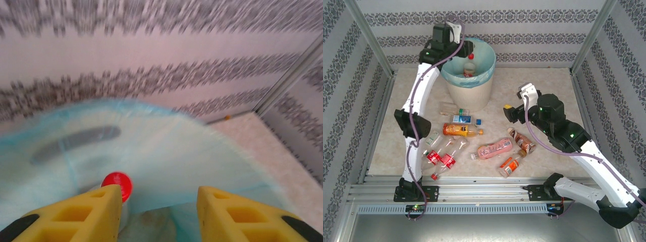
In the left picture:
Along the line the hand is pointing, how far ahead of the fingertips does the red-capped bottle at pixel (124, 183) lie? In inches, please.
3.1
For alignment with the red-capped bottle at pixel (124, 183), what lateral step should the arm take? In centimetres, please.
3.4 left
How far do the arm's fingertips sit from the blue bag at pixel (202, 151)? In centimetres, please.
12.2
